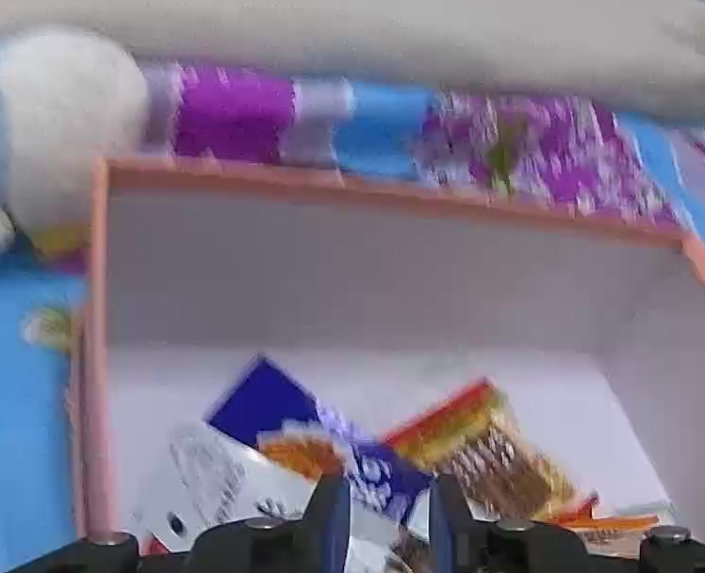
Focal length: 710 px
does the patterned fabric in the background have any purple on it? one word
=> Yes
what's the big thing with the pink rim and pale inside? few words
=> An open box
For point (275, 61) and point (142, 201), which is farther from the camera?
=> Point (275, 61).
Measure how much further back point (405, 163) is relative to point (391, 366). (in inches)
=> Approximately 4.8 in.
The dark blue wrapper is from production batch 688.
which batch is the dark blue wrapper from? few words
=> Batch 688
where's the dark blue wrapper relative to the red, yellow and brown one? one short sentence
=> The dark blue wrapper is next to it, on its left.
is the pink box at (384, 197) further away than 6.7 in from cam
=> Yes.
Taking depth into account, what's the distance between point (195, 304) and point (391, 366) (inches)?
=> Approximately 4.8 in.
